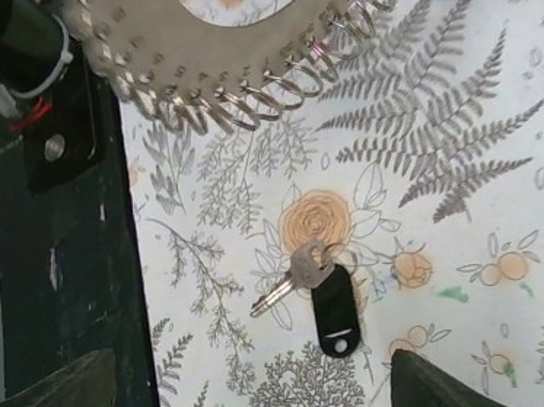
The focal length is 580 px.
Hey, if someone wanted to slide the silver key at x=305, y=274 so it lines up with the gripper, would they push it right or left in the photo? Left.
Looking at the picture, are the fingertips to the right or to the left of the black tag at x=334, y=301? Left.
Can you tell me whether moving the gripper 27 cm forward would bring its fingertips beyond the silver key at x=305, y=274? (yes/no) Yes.
